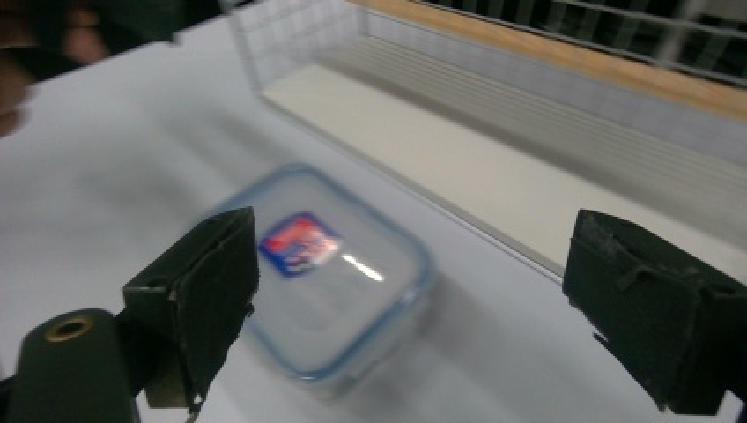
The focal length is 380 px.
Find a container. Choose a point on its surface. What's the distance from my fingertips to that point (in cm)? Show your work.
Where the fingertips would meet: at (403, 233), depth ≈ 11.2 cm
Container: at (325, 284), depth ≈ 18.1 cm
Forward = object depth − fingertip depth = 18.1 − 11.2 = 6.9 cm
Right of the fingertips ≈ -3.1 cm
Down from the fingertips ≈ 2.8 cm
Straight-line distance = √(forward² + right² + down²) = √(6.9² + (-3.1)² + 2.8²) = 8.1 cm
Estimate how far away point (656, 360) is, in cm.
6.7
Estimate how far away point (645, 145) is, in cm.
28.8
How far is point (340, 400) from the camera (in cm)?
19.4
